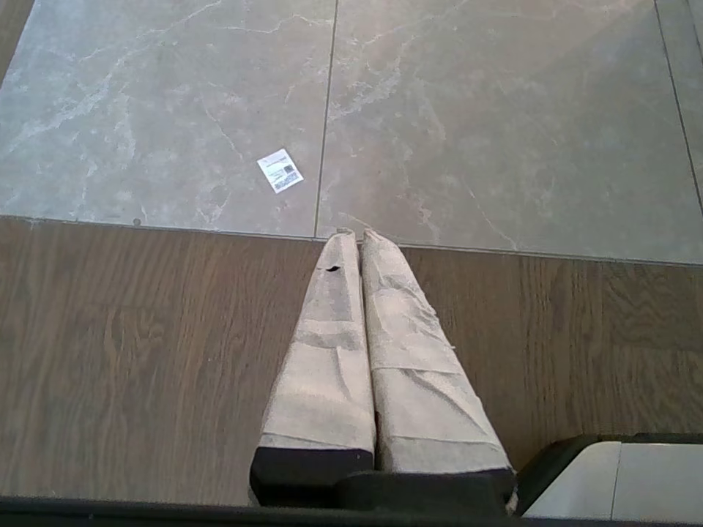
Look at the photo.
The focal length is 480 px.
How far into the scene is point (638, 266), counting from the camera? I need it in m. Just the number.
0.76
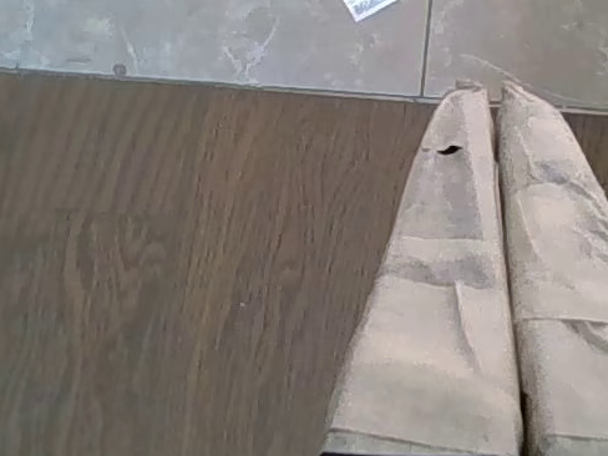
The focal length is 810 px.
How far into the scene is point (217, 408), counting from the camera? I need it in m. Just the number.
0.68
